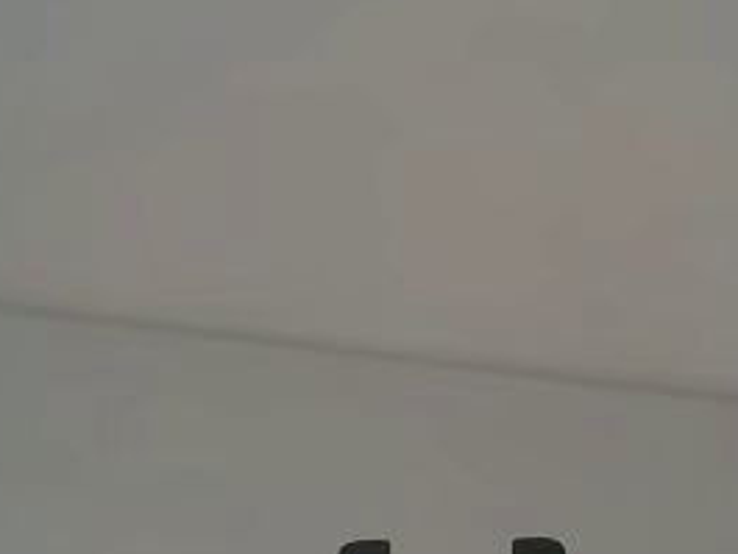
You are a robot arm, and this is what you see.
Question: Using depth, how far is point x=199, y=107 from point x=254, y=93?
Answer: Approx. 0.034 meters

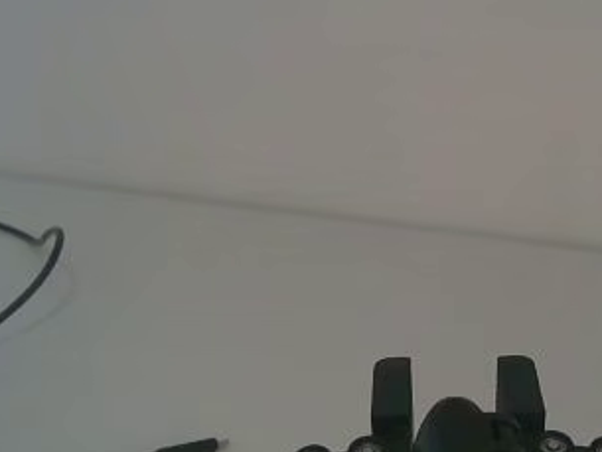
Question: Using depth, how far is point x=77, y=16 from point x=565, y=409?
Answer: Approx. 0.483 meters

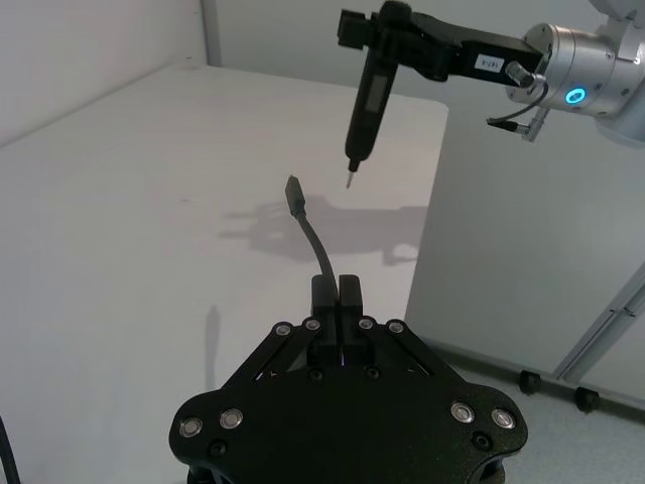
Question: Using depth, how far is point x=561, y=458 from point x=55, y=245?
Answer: Approx. 1.167 meters

